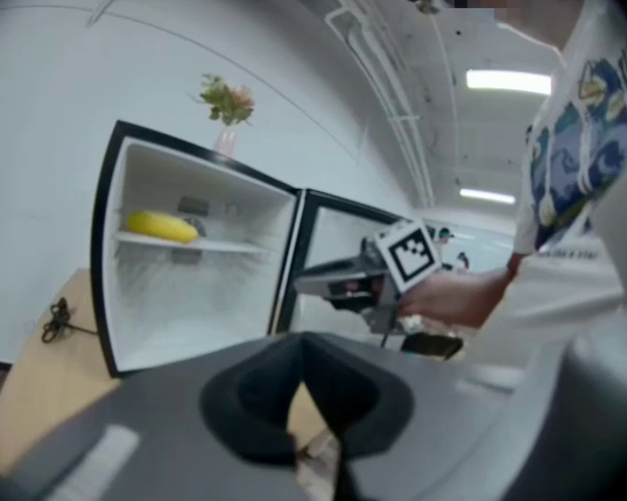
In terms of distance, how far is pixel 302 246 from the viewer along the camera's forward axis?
418 mm

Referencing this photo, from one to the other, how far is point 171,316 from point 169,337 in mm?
100

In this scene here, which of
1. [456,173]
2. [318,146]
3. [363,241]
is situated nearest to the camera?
[363,241]

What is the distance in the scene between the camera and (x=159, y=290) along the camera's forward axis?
381mm

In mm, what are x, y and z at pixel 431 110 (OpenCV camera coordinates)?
(2017, -2301, 2166)

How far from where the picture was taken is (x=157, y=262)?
0.37 metres

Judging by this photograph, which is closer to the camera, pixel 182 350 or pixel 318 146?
pixel 182 350

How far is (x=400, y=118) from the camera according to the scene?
1660mm

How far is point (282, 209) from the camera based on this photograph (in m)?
0.44

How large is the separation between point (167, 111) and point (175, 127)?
10.1 cm

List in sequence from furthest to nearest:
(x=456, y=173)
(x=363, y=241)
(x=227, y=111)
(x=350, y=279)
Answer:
(x=456, y=173)
(x=227, y=111)
(x=363, y=241)
(x=350, y=279)

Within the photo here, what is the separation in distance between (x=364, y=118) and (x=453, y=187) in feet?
10.96

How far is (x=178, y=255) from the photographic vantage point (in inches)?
16.31

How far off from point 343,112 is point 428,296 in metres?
2.09

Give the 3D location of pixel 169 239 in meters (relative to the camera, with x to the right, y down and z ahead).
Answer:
(-0.269, -0.020, 0.269)

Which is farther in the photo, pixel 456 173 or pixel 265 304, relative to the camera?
pixel 456 173

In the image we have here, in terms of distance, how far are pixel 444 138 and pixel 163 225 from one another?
413.7 cm

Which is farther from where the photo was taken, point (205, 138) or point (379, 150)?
point (379, 150)

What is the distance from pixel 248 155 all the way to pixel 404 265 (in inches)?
44.56

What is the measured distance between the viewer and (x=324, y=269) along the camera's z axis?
0.880ft

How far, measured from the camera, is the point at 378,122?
2.22m

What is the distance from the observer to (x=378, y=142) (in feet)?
7.63

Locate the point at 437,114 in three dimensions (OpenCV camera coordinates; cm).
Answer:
(214.9, -226.2, 220.4)
